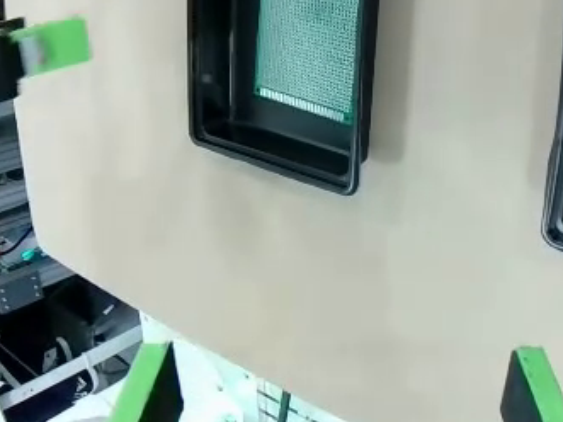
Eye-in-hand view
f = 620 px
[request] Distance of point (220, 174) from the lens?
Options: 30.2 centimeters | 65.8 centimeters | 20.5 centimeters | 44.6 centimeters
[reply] 44.6 centimeters
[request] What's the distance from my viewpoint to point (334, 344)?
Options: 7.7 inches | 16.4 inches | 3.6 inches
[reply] 16.4 inches
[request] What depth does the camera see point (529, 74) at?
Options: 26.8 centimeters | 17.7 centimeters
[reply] 26.8 centimeters
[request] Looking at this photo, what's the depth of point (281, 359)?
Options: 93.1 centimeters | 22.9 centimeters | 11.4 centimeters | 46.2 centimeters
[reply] 46.2 centimeters
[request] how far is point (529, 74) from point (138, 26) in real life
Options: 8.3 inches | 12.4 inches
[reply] 12.4 inches
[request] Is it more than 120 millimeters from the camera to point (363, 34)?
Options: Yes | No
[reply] Yes
